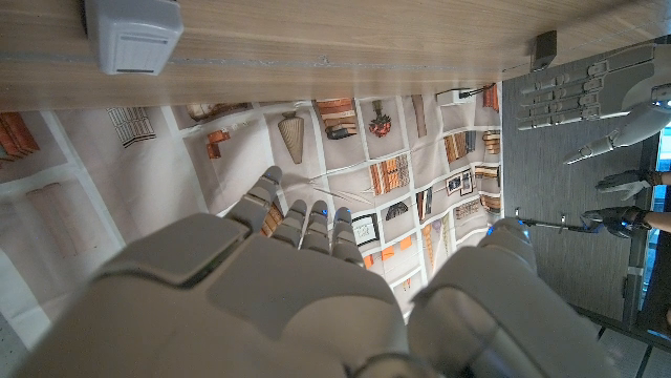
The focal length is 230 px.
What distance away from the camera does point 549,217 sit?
1784 millimetres

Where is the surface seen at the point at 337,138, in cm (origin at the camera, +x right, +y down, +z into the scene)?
(-0.8, -17.0, 72.6)

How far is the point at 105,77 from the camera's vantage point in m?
0.320

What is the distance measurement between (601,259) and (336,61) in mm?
2241

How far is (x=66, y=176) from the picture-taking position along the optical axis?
45.2cm

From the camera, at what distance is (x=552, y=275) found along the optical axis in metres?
1.851

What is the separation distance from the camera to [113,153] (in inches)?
19.00

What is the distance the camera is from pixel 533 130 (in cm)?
175.5

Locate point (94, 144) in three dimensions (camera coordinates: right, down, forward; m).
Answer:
(-0.490, -0.098, 0.466)

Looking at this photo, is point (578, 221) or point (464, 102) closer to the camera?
point (464, 102)

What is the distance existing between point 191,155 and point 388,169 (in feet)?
1.985

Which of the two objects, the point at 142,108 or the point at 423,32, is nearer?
the point at 423,32

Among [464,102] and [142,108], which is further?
[464,102]

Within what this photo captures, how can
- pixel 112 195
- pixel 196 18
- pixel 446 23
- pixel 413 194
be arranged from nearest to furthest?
pixel 196 18 → pixel 446 23 → pixel 112 195 → pixel 413 194

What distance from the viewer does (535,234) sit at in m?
1.877

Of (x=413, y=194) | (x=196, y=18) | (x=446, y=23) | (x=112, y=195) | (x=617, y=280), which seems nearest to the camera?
(x=196, y=18)

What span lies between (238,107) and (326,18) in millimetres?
402

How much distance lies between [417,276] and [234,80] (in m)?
0.912

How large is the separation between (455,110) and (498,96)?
0.879 ft

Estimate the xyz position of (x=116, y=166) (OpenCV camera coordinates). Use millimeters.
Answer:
(-466, -60, 487)

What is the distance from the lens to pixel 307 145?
2.244 feet

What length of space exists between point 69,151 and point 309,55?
0.498 m

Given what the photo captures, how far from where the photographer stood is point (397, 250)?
909 millimetres
